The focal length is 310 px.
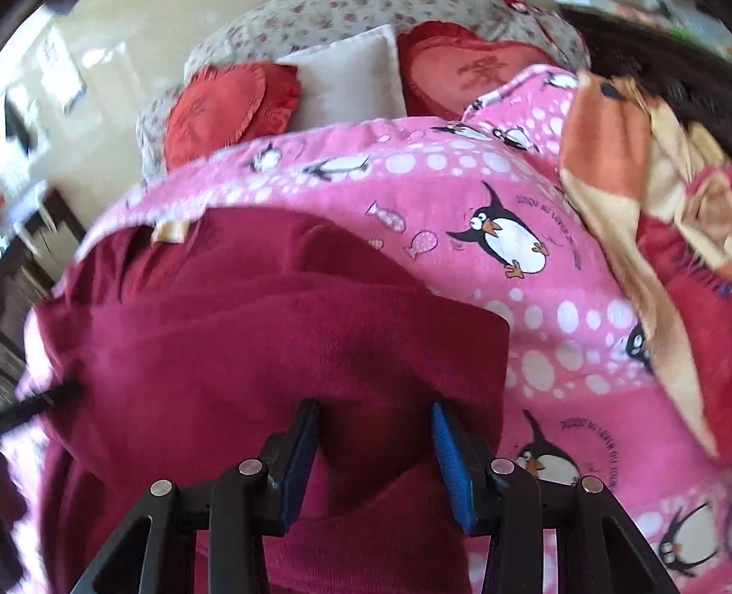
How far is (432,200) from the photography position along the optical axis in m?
0.172

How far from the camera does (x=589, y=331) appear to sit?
0.432 feet

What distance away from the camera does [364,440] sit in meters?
0.107

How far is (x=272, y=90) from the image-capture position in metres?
0.483

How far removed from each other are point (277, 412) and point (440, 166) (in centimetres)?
16.4

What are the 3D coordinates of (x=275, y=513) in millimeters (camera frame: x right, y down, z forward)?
(-21, 49, 57)

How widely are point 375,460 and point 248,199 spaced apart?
0.638 feet

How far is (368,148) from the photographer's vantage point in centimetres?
23.3

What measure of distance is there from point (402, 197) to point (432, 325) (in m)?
0.090

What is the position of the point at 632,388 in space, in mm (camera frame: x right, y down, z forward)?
(148, 46, 119)

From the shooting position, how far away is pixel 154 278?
0.620ft

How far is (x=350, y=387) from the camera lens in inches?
4.41

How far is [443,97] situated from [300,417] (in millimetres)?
674

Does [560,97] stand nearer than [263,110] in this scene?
Yes

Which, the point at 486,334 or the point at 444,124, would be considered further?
the point at 444,124

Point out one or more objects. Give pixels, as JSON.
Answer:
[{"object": "orange-and-red quilt", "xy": [670, 255]}]

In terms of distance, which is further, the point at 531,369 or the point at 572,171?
the point at 572,171

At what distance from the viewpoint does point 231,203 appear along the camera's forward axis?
0.723ft
